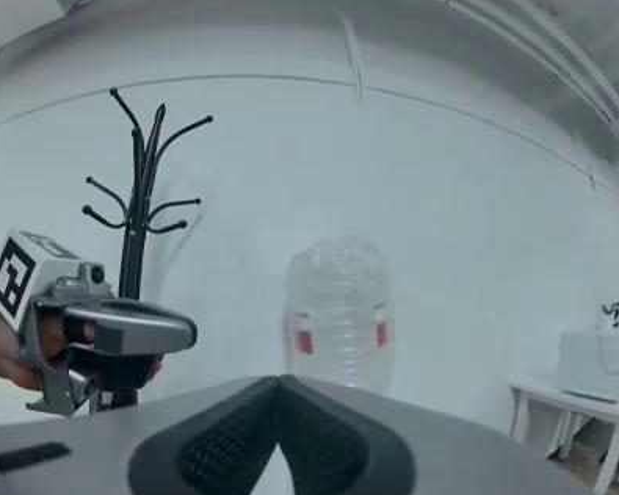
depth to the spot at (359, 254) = 53.9cm
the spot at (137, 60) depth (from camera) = 85.9cm
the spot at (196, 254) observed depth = 72.7cm
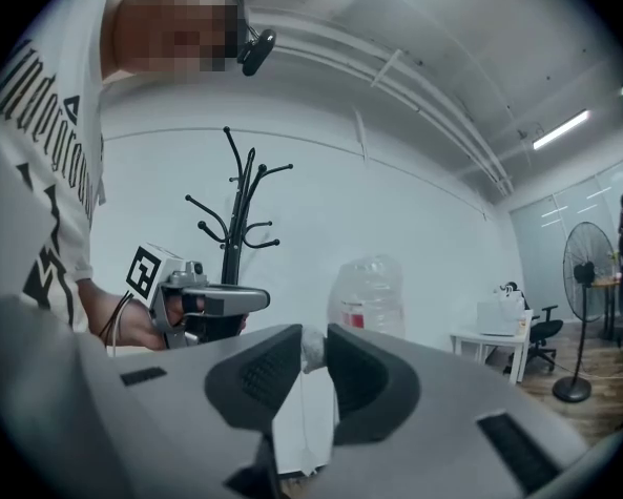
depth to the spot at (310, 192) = 85.1cm
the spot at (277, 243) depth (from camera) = 49.8cm
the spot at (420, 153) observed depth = 140.3cm
